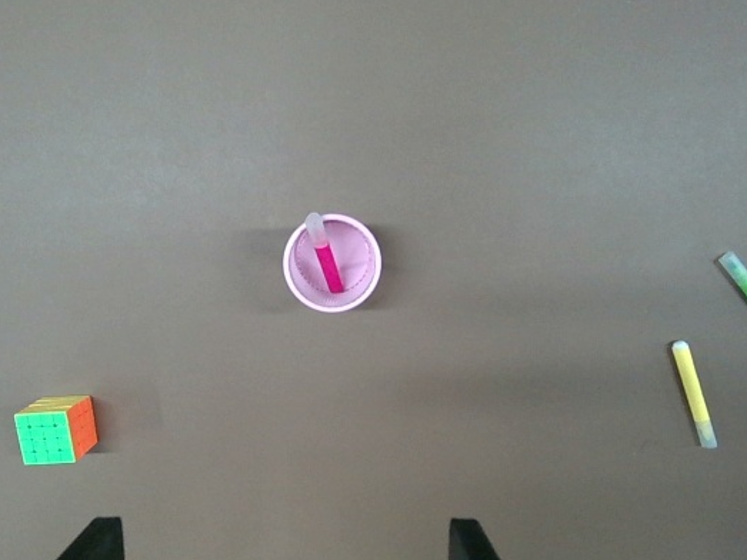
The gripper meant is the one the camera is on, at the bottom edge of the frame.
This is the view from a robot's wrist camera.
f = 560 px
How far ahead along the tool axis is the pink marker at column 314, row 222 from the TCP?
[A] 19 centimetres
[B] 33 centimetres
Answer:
B
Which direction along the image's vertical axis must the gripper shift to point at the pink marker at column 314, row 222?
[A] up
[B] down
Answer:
A
